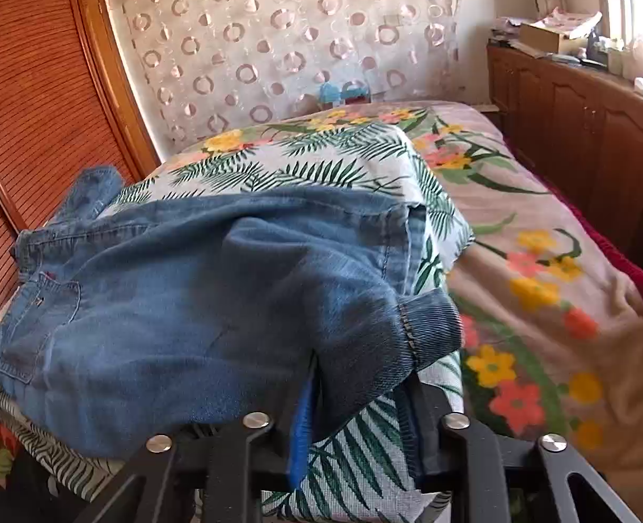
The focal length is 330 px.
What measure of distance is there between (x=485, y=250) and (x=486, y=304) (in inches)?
4.96

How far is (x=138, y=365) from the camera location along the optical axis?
0.165 m

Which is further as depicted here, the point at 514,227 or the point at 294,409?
the point at 514,227

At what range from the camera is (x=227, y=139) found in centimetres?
138.4

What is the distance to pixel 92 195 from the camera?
52.3cm

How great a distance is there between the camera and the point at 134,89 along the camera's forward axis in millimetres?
1843

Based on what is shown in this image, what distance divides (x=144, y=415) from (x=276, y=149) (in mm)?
395

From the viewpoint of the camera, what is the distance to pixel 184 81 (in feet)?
6.008

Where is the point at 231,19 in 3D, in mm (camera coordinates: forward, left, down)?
(1571, 578, -1459)

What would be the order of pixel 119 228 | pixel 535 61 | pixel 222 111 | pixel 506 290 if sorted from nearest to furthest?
pixel 119 228 → pixel 506 290 → pixel 535 61 → pixel 222 111

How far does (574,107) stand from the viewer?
3.130 ft

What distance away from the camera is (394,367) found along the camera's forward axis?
3.71 inches

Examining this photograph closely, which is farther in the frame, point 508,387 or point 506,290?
point 506,290

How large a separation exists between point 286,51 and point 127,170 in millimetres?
1156

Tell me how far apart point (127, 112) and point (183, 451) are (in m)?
2.439

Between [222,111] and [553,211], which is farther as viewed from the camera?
[222,111]

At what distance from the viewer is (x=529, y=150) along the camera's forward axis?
4.718 feet

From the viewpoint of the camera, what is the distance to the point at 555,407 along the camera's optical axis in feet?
1.030

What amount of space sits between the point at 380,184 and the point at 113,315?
0.815ft

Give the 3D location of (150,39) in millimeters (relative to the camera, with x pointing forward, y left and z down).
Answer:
(1621, 1160, -1460)

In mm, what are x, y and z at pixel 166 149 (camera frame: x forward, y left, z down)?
(2156, 1139, -817)

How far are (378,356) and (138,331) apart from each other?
169 mm

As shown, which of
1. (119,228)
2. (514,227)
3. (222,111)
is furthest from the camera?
(222,111)
